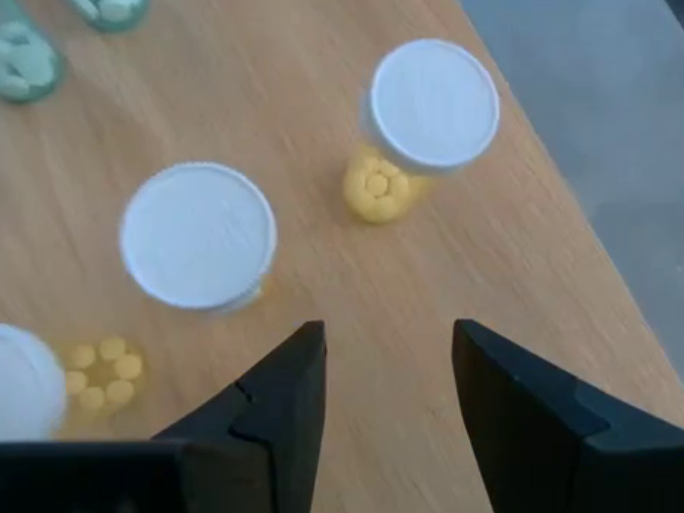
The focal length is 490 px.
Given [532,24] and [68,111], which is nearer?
[68,111]

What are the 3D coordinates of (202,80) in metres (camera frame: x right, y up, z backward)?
(-0.044, 0.056, -0.152)

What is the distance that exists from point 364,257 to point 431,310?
0.027 metres

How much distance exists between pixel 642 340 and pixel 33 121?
20.4 centimetres

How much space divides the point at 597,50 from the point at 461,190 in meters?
1.393

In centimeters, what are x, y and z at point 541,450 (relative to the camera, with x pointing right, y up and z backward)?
(2.8, -2.7, -6.7)

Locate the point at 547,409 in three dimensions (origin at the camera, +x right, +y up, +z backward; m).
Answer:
(0.028, -0.021, -0.065)

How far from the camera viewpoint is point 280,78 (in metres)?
0.156

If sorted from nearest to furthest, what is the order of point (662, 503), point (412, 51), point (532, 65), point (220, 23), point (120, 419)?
point (662, 503), point (412, 51), point (120, 419), point (220, 23), point (532, 65)

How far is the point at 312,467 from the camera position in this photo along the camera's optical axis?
0.085 metres

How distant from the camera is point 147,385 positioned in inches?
5.43

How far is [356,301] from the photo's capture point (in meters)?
0.150

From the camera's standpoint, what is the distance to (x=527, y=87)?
1229 mm

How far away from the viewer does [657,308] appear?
118.1cm

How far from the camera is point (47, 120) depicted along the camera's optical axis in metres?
0.145

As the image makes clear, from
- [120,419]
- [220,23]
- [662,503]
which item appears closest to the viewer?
[662,503]

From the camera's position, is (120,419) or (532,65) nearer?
(120,419)

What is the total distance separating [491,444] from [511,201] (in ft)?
0.318

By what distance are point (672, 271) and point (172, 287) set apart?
4.644ft

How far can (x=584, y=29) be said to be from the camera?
4.188 ft

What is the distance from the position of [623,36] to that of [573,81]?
0.700 feet

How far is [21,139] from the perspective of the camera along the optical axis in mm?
142
